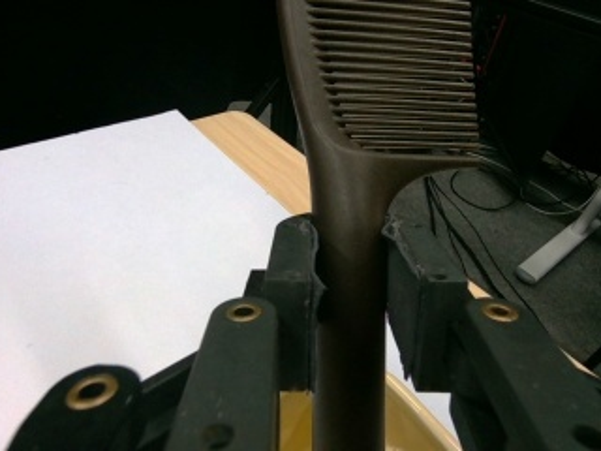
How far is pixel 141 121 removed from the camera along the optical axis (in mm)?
495

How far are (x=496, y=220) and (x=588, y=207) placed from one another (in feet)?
0.984

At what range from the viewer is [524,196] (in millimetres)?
1610

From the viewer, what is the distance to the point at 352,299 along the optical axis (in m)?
0.096

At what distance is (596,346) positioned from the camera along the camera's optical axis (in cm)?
112.4

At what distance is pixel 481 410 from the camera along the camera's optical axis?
6.6 centimetres

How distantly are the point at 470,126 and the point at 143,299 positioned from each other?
10.71 inches

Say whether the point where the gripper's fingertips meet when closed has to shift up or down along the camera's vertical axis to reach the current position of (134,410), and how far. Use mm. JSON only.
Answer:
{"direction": "down", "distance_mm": 20}

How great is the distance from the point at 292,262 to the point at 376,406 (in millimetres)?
46

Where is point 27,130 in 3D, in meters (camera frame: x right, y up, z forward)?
(-0.515, 0.179, 0.784)

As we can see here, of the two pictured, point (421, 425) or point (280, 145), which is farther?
point (280, 145)

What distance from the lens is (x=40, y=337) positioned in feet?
0.920

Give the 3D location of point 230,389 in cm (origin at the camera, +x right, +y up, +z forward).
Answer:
(-0.9, -2.2, 5.4)

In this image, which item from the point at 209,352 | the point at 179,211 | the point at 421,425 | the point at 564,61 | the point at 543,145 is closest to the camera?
the point at 209,352

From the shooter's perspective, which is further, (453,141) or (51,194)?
(51,194)

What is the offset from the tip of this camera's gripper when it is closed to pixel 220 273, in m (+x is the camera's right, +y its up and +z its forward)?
(-0.077, -0.033, 0.223)

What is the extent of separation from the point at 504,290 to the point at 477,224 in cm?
30.8

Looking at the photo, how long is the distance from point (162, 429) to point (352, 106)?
8.0 cm

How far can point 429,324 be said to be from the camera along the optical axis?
0.074 m

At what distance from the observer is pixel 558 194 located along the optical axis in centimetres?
164.4

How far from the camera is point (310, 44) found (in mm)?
100

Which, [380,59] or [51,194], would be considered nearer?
[380,59]

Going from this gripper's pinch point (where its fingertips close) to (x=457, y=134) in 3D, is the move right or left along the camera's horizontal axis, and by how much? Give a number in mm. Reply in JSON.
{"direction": "right", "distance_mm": 29}

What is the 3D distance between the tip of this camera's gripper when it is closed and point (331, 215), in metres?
0.018

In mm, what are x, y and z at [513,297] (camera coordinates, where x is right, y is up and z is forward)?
(658, -223, 1232)

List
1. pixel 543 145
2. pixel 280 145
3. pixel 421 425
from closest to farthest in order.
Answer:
pixel 421 425 → pixel 280 145 → pixel 543 145
